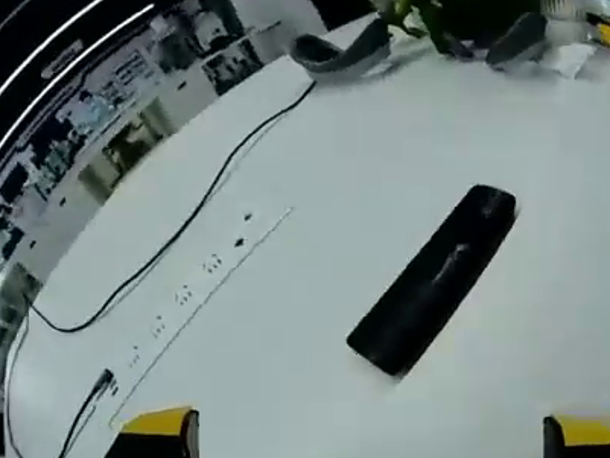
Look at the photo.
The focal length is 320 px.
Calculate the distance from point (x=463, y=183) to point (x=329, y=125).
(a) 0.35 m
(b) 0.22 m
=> (b) 0.22 m
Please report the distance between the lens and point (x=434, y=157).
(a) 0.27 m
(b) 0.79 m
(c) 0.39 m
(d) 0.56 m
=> (a) 0.27 m
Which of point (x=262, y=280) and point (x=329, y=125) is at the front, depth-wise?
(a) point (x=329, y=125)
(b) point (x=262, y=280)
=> (b) point (x=262, y=280)
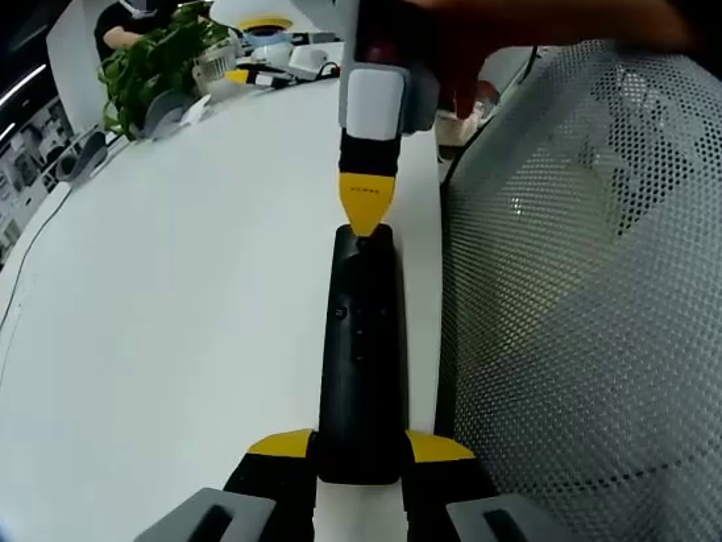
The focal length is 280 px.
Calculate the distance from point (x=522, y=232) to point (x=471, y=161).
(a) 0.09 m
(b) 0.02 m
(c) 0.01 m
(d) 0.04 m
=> (a) 0.09 m
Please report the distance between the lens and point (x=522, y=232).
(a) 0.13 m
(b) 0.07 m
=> (a) 0.13 m
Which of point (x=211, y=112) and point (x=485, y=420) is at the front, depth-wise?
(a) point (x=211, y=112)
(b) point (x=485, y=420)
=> (b) point (x=485, y=420)
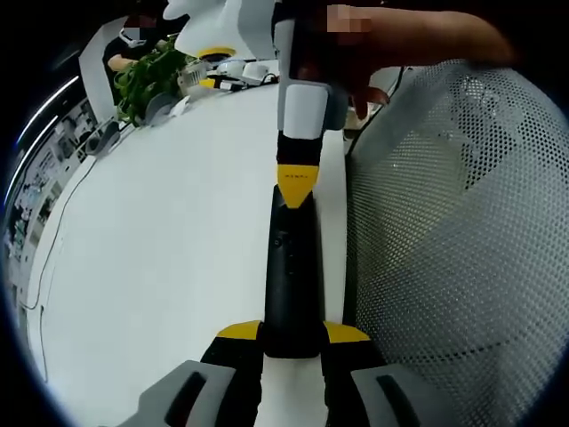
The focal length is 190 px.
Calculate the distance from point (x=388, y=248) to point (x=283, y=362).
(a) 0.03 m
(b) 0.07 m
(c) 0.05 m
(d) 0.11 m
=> (d) 0.11 m
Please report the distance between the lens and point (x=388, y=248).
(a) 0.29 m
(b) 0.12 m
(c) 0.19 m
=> (b) 0.12 m
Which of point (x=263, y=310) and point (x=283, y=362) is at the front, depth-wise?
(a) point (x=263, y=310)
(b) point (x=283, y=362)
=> (b) point (x=283, y=362)
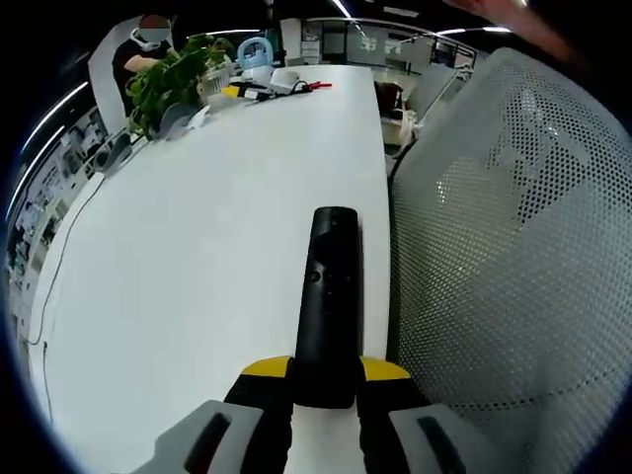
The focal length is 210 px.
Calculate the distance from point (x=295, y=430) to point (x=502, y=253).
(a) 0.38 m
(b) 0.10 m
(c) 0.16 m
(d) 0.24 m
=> (c) 0.16 m
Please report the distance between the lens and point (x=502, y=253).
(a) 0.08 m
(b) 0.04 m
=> (a) 0.08 m
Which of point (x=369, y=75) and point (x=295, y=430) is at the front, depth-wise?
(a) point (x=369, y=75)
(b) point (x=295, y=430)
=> (b) point (x=295, y=430)
